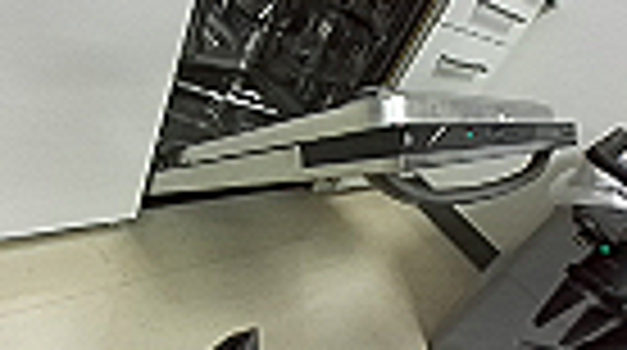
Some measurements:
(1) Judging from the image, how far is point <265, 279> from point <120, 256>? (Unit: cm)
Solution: About 35 cm.
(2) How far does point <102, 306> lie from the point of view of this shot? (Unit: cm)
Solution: About 84 cm.
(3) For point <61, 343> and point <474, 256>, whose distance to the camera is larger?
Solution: Point <474, 256>.
